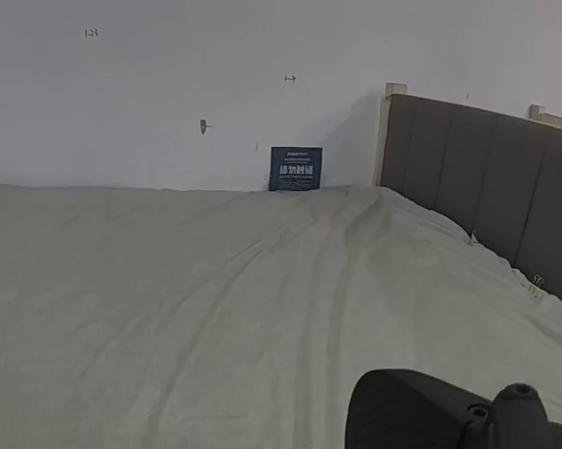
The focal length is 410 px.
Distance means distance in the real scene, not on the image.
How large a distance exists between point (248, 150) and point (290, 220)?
0.405 meters

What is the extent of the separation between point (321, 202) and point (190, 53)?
57.6cm

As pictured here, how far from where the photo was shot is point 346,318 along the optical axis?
2.063 feet

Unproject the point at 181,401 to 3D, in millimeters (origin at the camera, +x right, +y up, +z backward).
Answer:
(-98, -200, -433)

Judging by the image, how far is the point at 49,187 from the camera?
1048 millimetres

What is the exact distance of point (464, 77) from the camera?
4.771 ft

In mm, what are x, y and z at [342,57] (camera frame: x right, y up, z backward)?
(225, 521, -1289)

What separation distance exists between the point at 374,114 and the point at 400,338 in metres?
0.959

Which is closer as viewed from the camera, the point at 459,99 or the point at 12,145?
the point at 12,145

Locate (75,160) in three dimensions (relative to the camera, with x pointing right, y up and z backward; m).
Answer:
(-0.617, 0.195, -1.130)

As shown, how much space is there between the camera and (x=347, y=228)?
94.9cm

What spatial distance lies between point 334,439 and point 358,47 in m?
1.192

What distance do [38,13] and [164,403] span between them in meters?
1.125

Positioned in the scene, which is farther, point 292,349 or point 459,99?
point 459,99

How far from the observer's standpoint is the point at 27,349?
43.7 cm

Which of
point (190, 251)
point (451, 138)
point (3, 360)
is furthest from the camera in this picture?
point (451, 138)

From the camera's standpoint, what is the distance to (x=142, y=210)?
97.7cm

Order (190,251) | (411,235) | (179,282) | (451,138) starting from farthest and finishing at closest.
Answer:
(451,138), (411,235), (190,251), (179,282)

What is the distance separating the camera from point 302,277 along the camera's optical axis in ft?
2.388

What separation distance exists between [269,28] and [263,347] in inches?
38.93

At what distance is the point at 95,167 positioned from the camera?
3.799 feet

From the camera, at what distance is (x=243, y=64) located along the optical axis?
120.1cm

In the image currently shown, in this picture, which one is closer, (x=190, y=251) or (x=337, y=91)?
(x=190, y=251)
